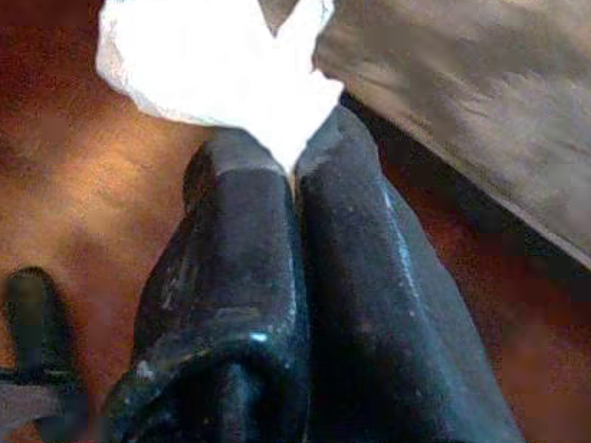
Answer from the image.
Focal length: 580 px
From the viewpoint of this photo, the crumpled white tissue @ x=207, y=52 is 0.087 m away.
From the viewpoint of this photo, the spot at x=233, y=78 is 0.085 m away.
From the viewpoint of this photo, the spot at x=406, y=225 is 0.065 m away.
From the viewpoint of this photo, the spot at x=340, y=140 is 0.077 m away.
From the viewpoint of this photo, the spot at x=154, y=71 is 0.088 m away.
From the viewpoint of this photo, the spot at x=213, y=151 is 0.079 m away.
